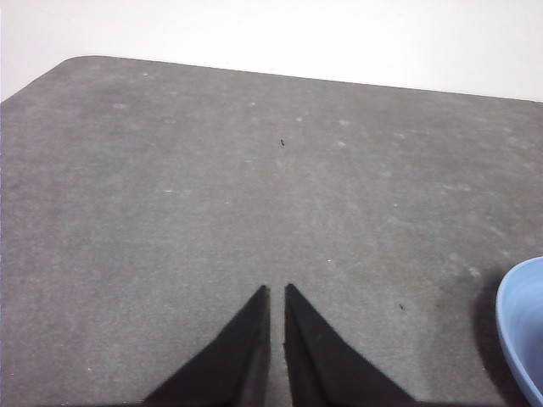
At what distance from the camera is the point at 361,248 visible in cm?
32.3

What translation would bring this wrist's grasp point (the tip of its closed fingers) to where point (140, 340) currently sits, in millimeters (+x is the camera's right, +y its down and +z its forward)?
(-82, 51, 106)

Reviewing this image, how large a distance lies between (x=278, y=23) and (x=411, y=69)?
10.02 inches

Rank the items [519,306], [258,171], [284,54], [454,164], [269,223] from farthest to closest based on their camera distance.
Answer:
1. [284,54]
2. [454,164]
3. [258,171]
4. [269,223]
5. [519,306]

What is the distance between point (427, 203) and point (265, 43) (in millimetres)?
424

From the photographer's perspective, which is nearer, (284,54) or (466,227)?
(466,227)

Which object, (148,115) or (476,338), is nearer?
(476,338)

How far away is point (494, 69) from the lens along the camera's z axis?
0.711 m

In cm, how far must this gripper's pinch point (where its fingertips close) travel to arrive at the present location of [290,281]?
16.0

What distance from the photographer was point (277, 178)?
0.398m

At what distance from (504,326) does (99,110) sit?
0.476 metres

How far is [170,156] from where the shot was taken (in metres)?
0.410

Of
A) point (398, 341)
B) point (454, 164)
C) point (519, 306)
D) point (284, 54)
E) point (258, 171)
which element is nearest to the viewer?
point (398, 341)

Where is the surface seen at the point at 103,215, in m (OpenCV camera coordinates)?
(-0.143, 0.010, 0.317)

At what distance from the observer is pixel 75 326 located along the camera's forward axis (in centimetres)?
23.2

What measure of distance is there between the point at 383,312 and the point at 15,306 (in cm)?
23.7

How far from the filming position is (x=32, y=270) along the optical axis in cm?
26.3

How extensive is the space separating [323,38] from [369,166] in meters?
0.328

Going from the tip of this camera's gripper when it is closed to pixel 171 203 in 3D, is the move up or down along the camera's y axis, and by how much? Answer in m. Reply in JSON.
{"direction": "up", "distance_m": 0.030}

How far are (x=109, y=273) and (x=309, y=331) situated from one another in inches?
8.54

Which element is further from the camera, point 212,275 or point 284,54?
point 284,54

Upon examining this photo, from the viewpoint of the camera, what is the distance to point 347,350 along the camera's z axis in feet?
0.272

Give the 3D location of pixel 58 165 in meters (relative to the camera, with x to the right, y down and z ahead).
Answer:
(-0.210, -0.036, 0.370)

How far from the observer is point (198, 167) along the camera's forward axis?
1.303 ft

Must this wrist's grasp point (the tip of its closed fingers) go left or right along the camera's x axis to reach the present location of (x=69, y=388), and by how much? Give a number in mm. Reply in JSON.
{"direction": "left", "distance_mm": 109}

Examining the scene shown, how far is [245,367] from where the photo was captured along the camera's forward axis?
0.079 meters

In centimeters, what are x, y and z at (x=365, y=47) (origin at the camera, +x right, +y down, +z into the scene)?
(15.3, -27.4, 67.6)
